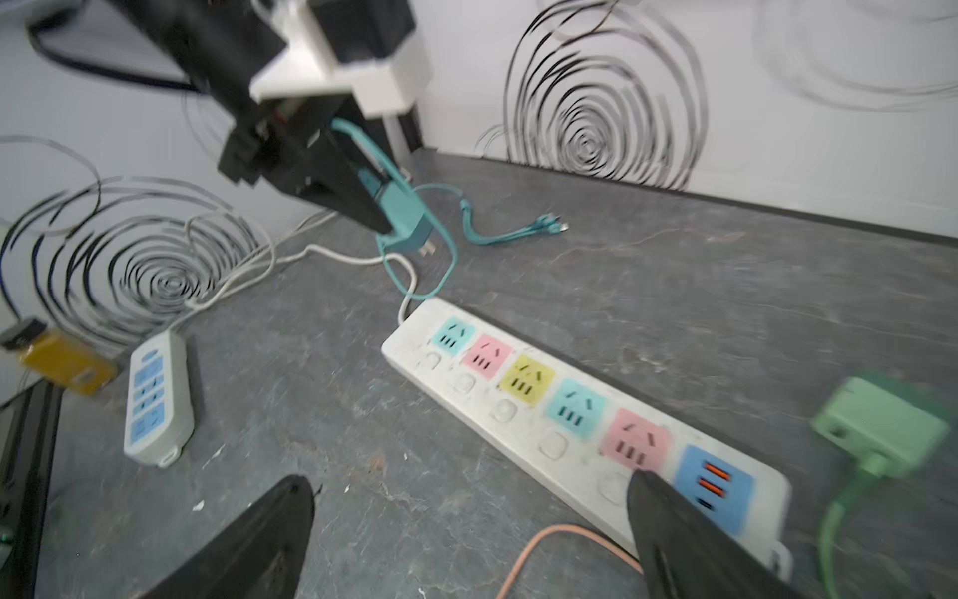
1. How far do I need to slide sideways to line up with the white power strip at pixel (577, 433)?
Right 0.072 m
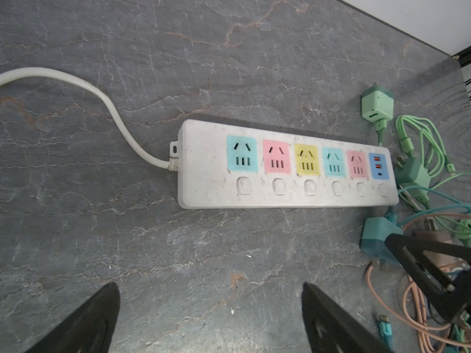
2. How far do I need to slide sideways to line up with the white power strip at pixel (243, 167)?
Right 0.032 m
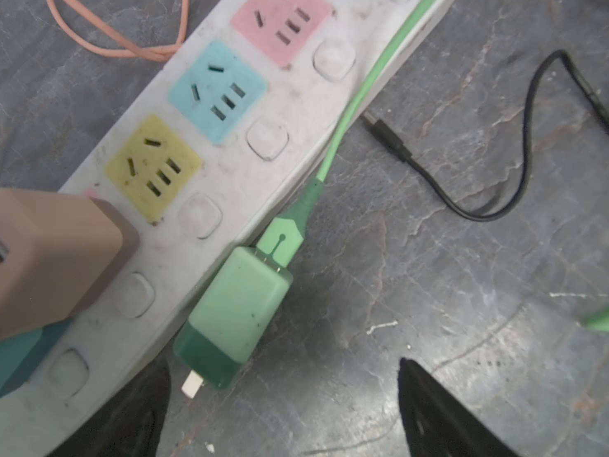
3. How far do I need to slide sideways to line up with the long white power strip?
Left 0.011 m
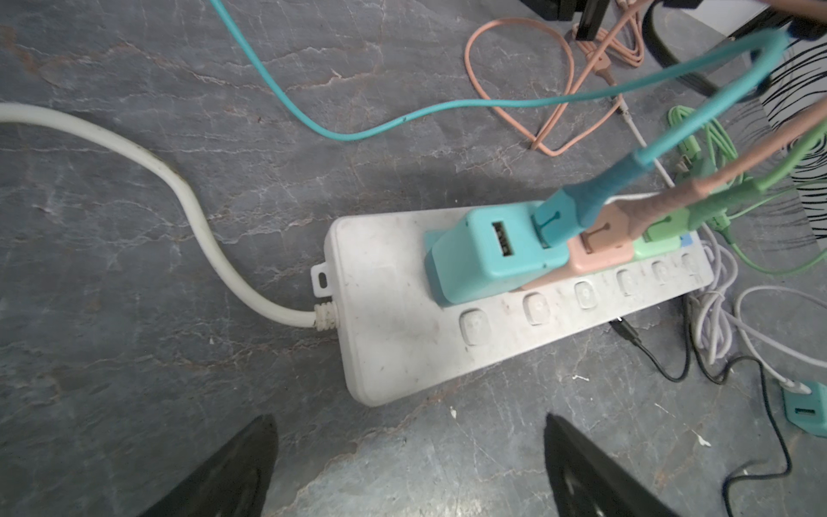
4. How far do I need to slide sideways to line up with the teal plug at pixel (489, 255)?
Right 0.026 m
